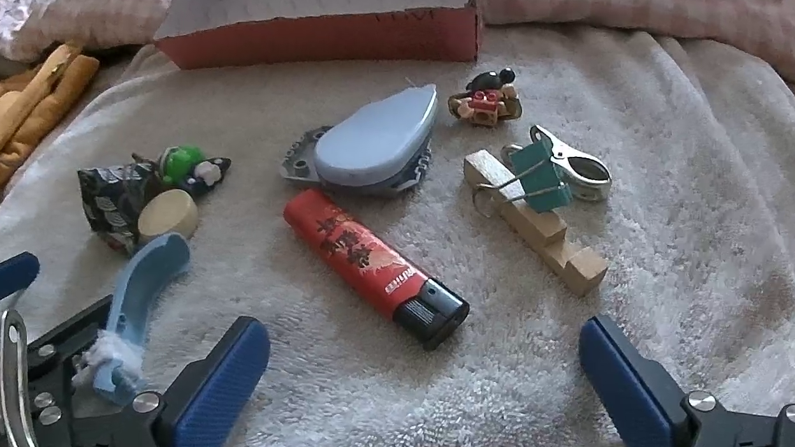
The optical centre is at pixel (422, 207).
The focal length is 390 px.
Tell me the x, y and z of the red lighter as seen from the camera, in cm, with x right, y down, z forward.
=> -0.6, 2.7, 12.1
